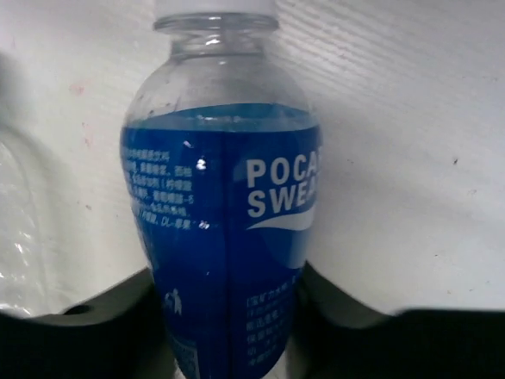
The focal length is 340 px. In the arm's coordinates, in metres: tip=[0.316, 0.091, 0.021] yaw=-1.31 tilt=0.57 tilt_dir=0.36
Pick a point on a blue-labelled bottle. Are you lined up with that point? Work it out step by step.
Blue-labelled bottle: pixel (221, 142)
Where the gripper would land: (236, 249)
Gap right in the picture ≈ 0.004 m
Gap up in the picture ≈ 0.055 m
Picture right, in the arm's axes = (cos(yaw), sin(yaw)) = (cos(-1.31), sin(-1.31)) = (0.258, -0.966)
Picture up, in the arm's axes = (-sin(yaw), cos(yaw)) = (0.966, 0.258)
Move = gap right * picture right + gap up * picture up = 0.004 * (0.258, -0.966) + 0.055 * (0.966, 0.258) = (0.054, 0.010) m
Target = tip + move = (0.316, 0.091) + (0.054, 0.010) = (0.370, 0.101) m
Length of the move = sqrt(0.054^2 + 0.010^2) = 0.055 m
Lined up (within 0.02 m)? 0.055 >= 0.02, so no
